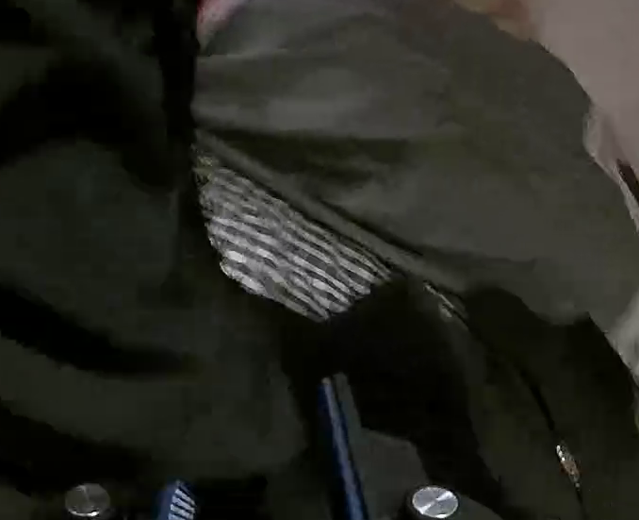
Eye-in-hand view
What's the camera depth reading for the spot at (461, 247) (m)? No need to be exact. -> Approx. 0.45 m.
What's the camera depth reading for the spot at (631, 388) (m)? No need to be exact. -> Approx. 0.41 m.
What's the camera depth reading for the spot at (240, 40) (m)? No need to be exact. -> Approx. 0.43 m.
